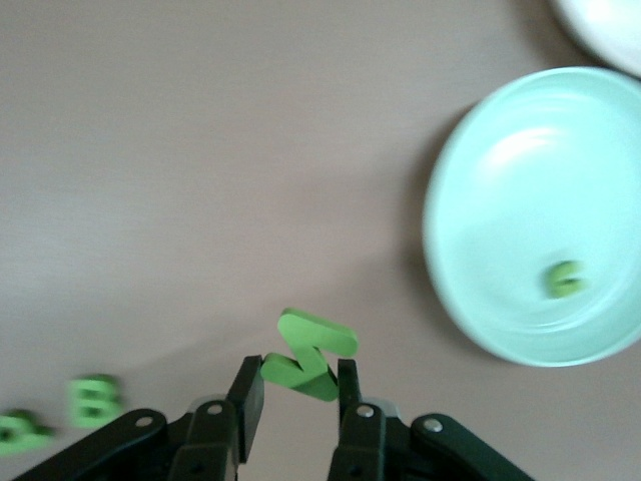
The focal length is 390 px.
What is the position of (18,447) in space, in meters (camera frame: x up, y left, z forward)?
(-0.121, 0.183, 0.232)

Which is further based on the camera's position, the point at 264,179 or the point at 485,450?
the point at 264,179

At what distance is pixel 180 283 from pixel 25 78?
146 millimetres

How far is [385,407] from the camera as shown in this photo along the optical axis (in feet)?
0.437

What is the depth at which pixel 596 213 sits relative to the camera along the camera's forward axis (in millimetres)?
273

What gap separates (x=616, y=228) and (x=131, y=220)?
330 millimetres

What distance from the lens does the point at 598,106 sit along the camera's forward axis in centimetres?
25.9

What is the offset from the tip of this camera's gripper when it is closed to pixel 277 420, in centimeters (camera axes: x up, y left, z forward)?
(-5.6, 2.0, 9.6)

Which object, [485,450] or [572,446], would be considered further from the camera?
[572,446]

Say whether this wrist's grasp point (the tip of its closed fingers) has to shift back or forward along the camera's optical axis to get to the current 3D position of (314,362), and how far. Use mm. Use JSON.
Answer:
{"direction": "back", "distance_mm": 21}

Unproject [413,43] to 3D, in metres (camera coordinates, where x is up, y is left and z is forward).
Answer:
(0.130, -0.058, 0.250)

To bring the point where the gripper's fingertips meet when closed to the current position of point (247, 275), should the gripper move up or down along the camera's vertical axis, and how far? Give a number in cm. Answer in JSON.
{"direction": "up", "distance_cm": 4.3}

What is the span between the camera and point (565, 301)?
0.275 metres

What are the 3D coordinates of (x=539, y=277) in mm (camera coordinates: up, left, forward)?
(-23, -152, 271)

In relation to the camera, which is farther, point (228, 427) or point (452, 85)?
point (452, 85)

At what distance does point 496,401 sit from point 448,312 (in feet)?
0.262

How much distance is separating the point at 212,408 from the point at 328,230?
0.502 feet

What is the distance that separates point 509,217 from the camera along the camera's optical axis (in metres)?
0.264

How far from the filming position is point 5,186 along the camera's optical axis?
0.737 feet

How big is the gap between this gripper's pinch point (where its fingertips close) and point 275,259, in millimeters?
103

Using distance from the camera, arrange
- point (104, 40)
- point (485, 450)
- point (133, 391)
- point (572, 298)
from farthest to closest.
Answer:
point (572, 298)
point (133, 391)
point (104, 40)
point (485, 450)

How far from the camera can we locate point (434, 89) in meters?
0.255

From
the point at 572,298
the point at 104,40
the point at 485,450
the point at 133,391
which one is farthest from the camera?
the point at 572,298

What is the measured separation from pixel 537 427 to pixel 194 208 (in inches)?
11.53

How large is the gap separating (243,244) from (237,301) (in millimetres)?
37

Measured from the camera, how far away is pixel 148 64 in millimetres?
229

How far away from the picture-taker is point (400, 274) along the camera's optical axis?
263 millimetres
